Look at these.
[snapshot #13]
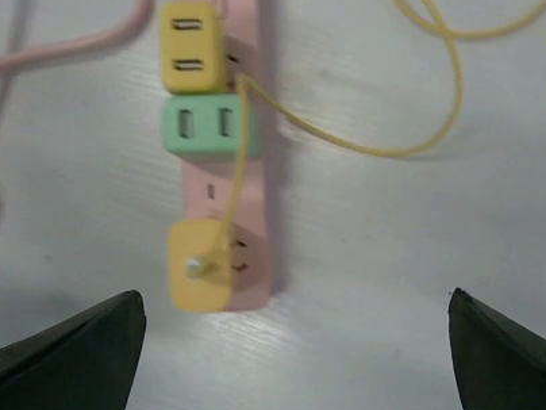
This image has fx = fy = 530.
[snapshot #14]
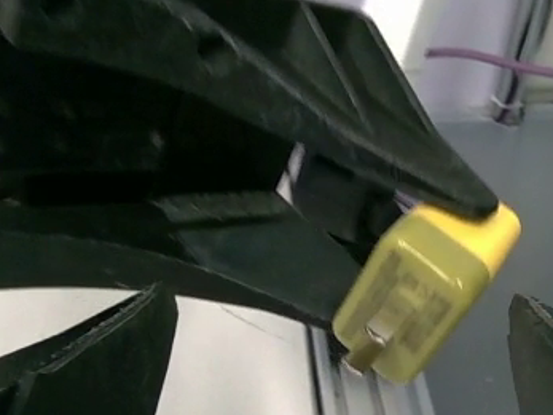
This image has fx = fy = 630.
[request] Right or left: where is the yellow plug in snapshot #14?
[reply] right
